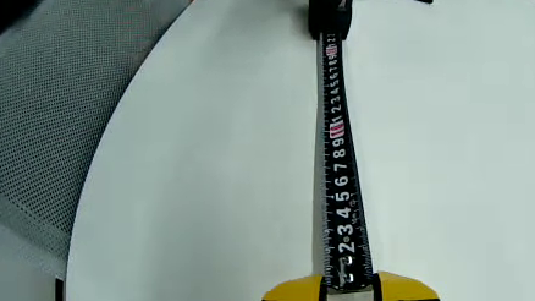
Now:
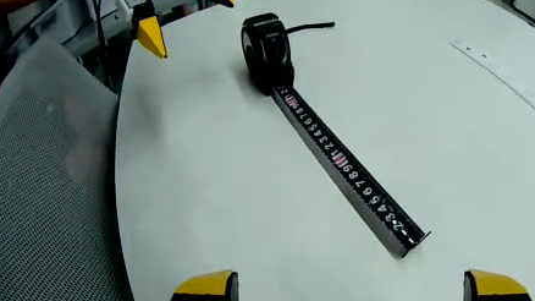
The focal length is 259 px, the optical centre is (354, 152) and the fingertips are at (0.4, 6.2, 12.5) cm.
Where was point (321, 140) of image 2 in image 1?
[333, 100]
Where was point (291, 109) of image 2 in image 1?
[325, 58]
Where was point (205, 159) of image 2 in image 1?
[217, 77]
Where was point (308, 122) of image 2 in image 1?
[332, 77]
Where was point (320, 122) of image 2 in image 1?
[342, 81]
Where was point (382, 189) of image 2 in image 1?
[359, 189]
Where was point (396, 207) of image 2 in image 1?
[360, 221]
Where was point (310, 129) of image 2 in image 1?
[331, 85]
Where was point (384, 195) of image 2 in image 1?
[356, 196]
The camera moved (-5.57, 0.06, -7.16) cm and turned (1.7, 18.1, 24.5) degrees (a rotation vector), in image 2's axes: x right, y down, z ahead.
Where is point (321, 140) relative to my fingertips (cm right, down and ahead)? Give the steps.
In image 1: (333, 100)
Lens distortion: small
Without the rotation = (333, 100) rotated by (-1.7, -18.1, -24.5) degrees = (228, 136)
Parallax in x = 228 - 321 = -93 px
Pixels from centre = 228 - 354 = -126 px
Depth = (focal length * move right - pixels from centre * move ahead) / parallax = (259 * (-5.57) - (-126) * (-7.16)) / (-93) = (-1442.63 - 902.16) / (-93) = -2344.79 / (-93) = 25.2 cm
Right of the camera = (x - centre x) * depth / focal length = (321 - 354) * 25.2 / 259 = -3.2 cm
Down from the camera = (y - centre y) * depth / focal length = (140 - 152) * 25.2 / 259 = -1.2 cm
From the fingertips = (right, down, depth) - fingertips = (-3.2, -1.2, 25.2) - (0.4, 6.2, 12.5) = (-3.6, -7.4, 12.7) cm
Between the fingers? no
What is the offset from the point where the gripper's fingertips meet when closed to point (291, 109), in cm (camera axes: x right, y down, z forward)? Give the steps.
In image 1: (325, 58)
Lens distortion: small
Without the rotation = (325, 58) rotated by (-1.7, -18.1, -24.5) degrees = (199, 97)
Parallax in x = 199 - 291 = -92 px
Pixels from centre = 199 - 354 = -155 px
Depth = (focal length * move right - pixels from centre * move ahead) / parallax = (259 * (-5.57) - (-155) * (-7.16)) / (-92) = (-1442.63 - 1109.8) / (-92) = -2552.43 / (-92) = 27.7 cm
Right of the camera ~ -6.9 cm
Down from the camera ~ -4.8 cm
From the fingertips = (right, down, depth) - fingertips = (-6.9, -4.8, 27.7) - (0.4, 6.2, 12.5) = (-7.3, -11.0, 15.2) cm
Between the fingers? no
